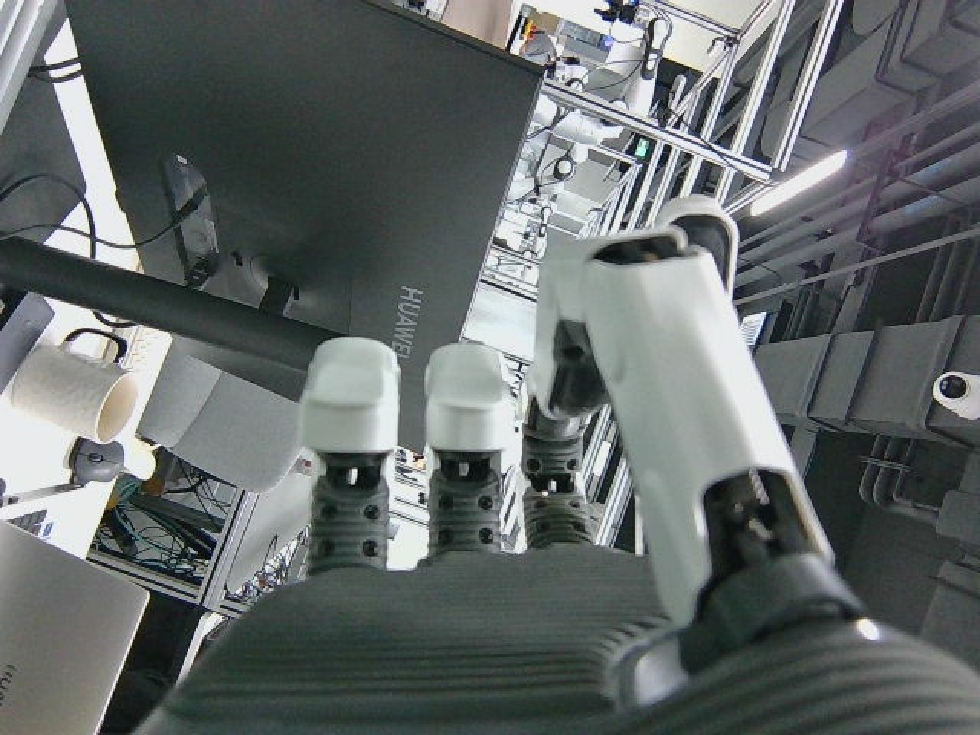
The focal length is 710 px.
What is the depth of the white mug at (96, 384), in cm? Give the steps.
True span ≈ 11.7 cm
Edges: (29, 355), (134, 401)
Span in the image = √((134 − 29)² + (401 − 355)²) = 115 px
Distance = focal length × true span ÷ span in the image = 710 × 11.7 ÷ 115 = 72.2 cm
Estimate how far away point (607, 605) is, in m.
0.101
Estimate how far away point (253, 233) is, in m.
0.582
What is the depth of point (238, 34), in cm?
43.8
